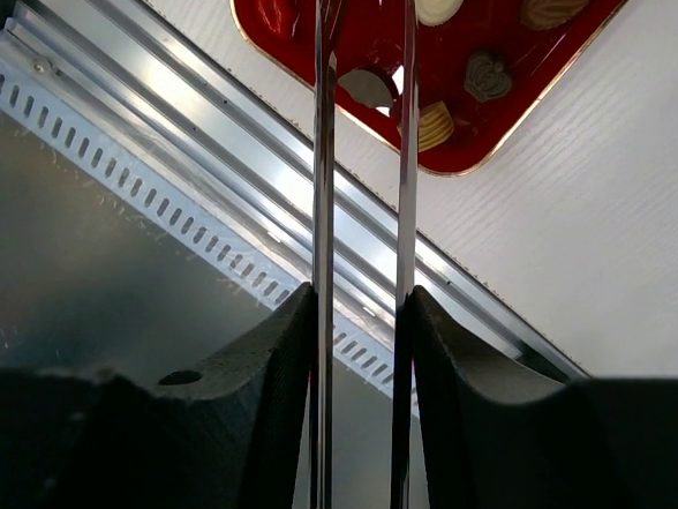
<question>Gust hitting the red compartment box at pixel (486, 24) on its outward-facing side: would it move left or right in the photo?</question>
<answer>left</answer>
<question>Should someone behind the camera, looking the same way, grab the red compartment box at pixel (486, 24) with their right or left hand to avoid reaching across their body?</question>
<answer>right</answer>
